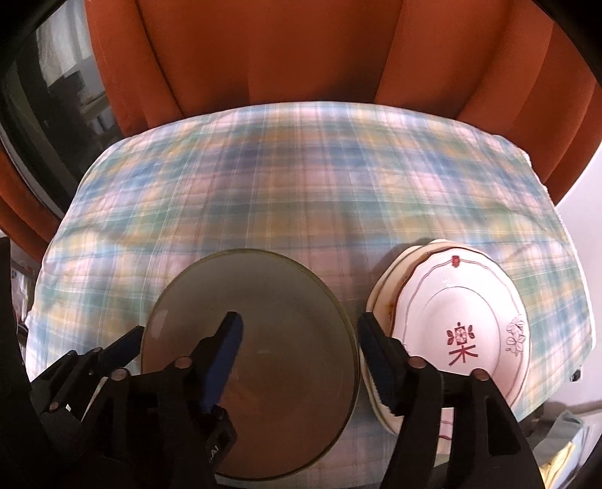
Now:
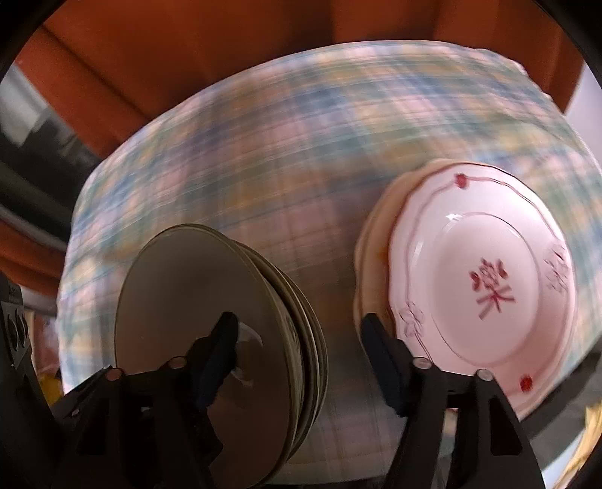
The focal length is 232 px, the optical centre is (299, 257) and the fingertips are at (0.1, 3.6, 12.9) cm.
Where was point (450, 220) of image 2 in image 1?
[441, 289]
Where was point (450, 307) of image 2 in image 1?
[429, 354]
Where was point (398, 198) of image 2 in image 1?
[408, 267]
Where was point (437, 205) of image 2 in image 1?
[434, 276]
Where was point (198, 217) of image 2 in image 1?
[223, 232]
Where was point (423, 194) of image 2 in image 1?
[426, 266]
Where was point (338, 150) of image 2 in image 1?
[360, 209]
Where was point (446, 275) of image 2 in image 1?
[430, 329]
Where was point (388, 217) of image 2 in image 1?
[397, 279]
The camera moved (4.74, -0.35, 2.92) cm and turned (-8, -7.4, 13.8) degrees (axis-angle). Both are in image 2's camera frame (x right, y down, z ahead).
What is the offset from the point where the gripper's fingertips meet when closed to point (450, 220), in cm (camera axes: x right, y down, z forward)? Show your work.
Same point in image 1: (441, 289)
Lens distortion: too large to triangulate
Depth by eye ≈ 13.7 cm
Right of the camera ≈ 10.7 cm
Down from the camera ≈ -2.6 cm
From the fingertips = (right, down, depth) - fingertips = (10.7, -2.6, 13.7) - (0.1, 3.6, 12.9) = (10.6, -6.2, 0.8) cm
Between the fingers? no
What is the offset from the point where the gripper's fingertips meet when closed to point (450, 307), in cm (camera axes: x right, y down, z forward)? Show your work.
Same point in image 1: (429, 354)
Lens distortion: too large to triangulate
Depth by eye ≈ 12.9 cm
Right of the camera ≈ 10.1 cm
Down from the camera ≈ 3.3 cm
From the fingertips = (right, down, depth) - fingertips = (10.1, 3.3, 12.9) - (0.1, 3.6, 12.9) = (10.0, -0.3, 0.0) cm
Between the fingers? no
